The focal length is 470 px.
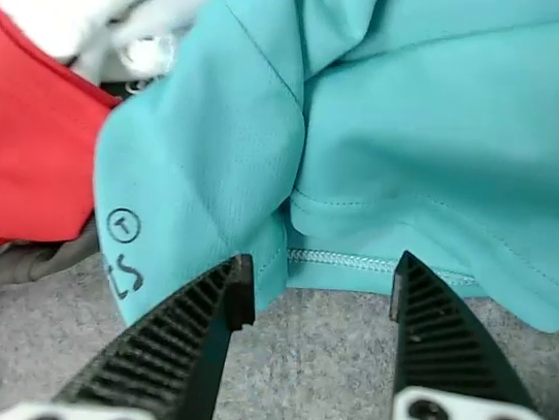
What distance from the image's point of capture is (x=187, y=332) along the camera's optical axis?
0.099m

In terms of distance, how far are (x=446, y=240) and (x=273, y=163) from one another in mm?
71

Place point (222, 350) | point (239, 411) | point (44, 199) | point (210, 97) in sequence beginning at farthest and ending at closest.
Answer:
point (239, 411) → point (44, 199) → point (210, 97) → point (222, 350)

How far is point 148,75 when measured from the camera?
18.2 cm

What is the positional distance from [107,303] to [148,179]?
109 mm

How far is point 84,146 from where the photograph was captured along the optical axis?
0.173 m

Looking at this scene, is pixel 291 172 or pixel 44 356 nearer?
pixel 291 172

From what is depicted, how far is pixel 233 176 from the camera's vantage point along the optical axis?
0.156 m

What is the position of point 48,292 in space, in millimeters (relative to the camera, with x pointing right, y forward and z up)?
(-120, 244, -43)

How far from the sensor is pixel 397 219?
177 millimetres

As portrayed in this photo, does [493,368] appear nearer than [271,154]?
Yes

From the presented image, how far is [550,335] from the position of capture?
195 mm

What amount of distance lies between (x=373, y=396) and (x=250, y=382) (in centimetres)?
5.7

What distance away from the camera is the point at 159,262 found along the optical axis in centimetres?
16.4

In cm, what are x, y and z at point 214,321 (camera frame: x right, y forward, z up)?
(-1.5, 10.7, -2.5)

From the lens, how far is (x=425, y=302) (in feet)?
0.348

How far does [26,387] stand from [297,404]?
0.489 feet

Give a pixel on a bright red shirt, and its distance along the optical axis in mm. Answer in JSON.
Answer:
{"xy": [14, 125], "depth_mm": 169}
